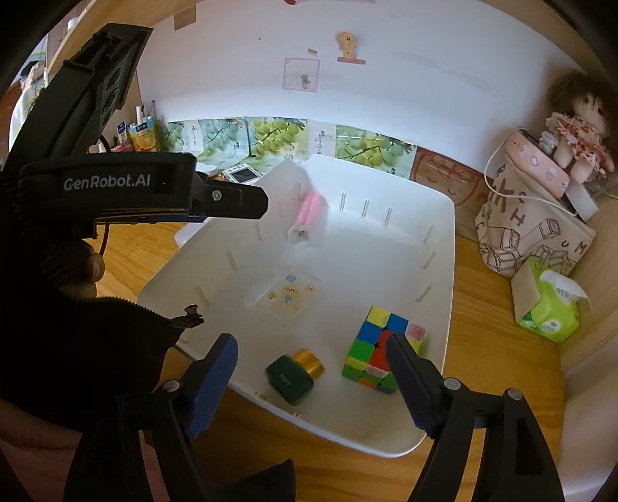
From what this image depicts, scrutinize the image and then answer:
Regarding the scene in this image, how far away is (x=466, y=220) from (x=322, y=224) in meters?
0.300

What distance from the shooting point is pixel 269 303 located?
0.270m

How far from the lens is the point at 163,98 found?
1.447ft

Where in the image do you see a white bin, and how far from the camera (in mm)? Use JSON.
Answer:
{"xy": [444, 270], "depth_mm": 221}

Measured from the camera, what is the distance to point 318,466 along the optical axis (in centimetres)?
16.4

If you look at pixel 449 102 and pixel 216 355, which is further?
pixel 449 102

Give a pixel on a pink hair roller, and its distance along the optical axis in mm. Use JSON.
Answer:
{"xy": [307, 212], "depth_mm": 342}

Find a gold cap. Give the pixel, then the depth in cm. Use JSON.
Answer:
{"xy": [310, 363], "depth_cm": 19.7}

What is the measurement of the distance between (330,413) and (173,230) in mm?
353

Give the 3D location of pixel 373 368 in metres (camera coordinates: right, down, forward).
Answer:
(0.048, 0.076, 0.175)

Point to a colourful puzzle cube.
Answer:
[381,347]

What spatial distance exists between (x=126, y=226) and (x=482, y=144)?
68.2cm

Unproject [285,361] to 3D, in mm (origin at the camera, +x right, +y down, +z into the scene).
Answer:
(-23, 75, 192)

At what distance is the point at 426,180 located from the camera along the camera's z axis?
15.96 inches

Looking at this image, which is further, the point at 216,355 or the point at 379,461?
the point at 379,461

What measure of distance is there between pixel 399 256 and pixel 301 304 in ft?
0.522

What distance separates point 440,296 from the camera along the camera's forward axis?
206 millimetres

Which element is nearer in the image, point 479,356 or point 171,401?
point 171,401

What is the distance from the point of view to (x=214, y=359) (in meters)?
0.087

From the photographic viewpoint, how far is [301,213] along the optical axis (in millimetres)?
339

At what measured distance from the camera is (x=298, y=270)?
303mm
